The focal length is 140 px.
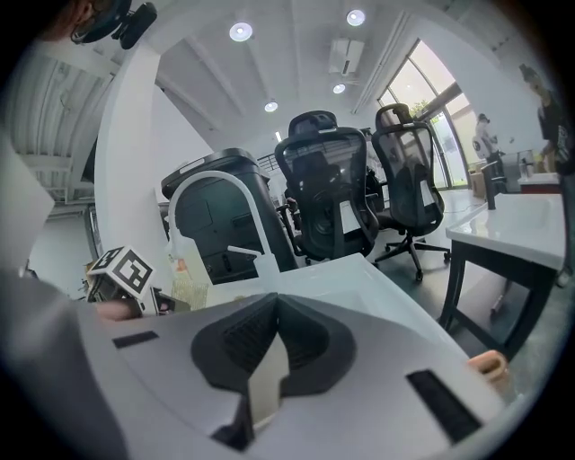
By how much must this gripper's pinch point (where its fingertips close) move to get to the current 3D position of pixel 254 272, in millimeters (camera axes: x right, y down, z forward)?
(-117, 144, 478)

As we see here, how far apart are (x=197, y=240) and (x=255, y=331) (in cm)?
62.5

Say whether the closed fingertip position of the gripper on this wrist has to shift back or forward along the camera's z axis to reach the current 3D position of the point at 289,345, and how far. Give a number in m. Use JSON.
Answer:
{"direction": "back", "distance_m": 0.020}

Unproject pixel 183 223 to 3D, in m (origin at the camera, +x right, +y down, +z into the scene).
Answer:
(-0.472, -0.026, 0.567)

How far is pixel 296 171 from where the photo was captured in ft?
2.069

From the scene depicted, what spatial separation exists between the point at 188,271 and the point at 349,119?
6919 mm

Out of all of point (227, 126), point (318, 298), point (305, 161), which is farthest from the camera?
point (227, 126)

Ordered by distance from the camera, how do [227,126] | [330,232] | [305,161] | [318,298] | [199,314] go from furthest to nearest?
[227,126], [330,232], [305,161], [318,298], [199,314]

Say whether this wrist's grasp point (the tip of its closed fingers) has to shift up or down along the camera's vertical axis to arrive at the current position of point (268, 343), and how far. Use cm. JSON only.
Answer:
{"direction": "down", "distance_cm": 4.1}

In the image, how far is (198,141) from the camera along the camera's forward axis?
7.160ft

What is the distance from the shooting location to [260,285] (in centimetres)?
39.7

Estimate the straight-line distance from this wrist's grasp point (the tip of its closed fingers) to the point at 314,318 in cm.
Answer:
4.6

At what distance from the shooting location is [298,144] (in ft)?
1.887

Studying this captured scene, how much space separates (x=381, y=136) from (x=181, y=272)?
45.86 inches

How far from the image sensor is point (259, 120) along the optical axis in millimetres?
4297

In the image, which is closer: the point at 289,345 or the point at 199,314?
the point at 199,314

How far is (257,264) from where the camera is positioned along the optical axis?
33.2cm

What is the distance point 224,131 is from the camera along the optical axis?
4.282 m

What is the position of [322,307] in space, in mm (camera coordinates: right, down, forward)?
(26, 51, 78)

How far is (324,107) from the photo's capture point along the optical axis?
4.125m

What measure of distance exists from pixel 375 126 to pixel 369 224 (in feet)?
2.100

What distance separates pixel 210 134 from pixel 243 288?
5948mm

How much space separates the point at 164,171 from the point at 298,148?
179.8 centimetres

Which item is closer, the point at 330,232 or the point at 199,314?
the point at 199,314

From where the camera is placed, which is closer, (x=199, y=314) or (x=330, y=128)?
(x=199, y=314)

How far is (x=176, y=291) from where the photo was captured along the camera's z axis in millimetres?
241

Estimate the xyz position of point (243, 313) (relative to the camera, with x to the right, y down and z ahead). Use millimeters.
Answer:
(-24, 50, 72)
